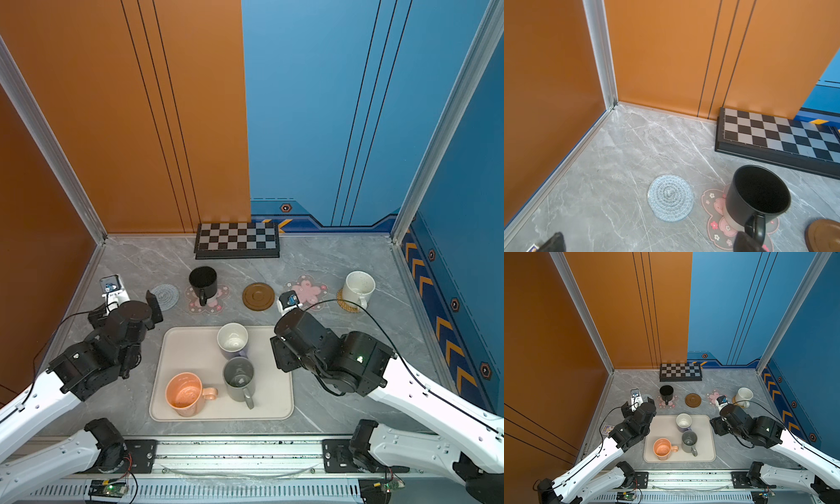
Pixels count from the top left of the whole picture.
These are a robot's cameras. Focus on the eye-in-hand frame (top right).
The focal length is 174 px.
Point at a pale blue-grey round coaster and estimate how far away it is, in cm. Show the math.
Position in the image: (670, 198)
Edges: (659, 175), (681, 219)
Size in pixels = √((681 - 659)² + (219 - 175)²) = 49 px
Actual size ≈ 10.7 cm
Distance = focal length · actual size / size in pixels = 174 · 10.7 / 49 = 38.0 cm
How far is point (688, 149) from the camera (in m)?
0.498
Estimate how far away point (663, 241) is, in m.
0.336
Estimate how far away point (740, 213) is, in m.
0.298
